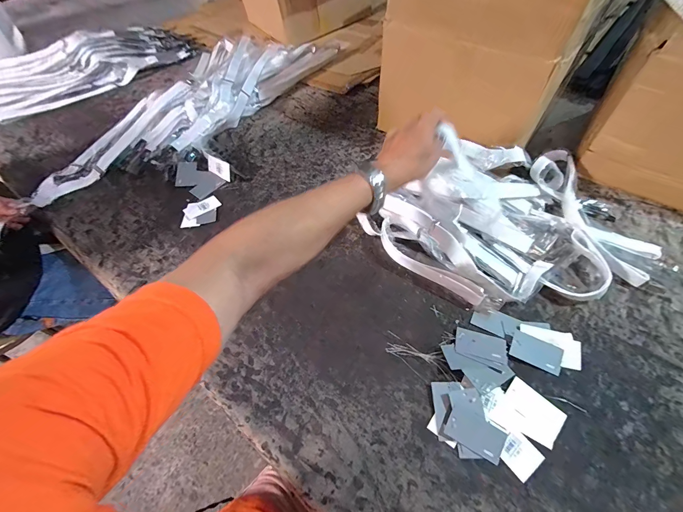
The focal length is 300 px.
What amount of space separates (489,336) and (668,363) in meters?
0.248

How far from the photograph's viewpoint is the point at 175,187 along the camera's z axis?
682 millimetres

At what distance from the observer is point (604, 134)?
1.947ft

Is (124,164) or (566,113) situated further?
(566,113)

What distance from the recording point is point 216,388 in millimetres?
448

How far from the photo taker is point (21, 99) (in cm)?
90.9

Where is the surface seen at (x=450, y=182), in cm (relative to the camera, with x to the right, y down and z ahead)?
(19.9, -13.5, 55.7)

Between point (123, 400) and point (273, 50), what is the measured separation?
3.399 feet

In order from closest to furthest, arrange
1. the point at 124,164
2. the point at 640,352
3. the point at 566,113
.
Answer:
the point at 640,352 < the point at 124,164 < the point at 566,113

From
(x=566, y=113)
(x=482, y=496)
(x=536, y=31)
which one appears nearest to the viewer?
(x=482, y=496)

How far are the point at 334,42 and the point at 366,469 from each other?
116.6 cm

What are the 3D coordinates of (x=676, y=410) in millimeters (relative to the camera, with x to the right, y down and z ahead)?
(443, 204, 403)

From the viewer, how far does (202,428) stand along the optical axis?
43.91 inches

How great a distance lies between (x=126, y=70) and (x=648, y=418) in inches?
59.67

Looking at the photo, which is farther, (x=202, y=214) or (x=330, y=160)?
(x=330, y=160)

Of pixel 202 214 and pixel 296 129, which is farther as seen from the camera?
pixel 296 129

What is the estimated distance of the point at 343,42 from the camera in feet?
3.357

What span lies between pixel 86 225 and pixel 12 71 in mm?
743

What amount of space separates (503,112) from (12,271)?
1.038 m

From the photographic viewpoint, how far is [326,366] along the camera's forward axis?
46.1 cm

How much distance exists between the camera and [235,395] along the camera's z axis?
44.2 centimetres

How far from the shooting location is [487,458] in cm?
38.5

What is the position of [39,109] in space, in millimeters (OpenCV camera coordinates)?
(-876, -425, 885)
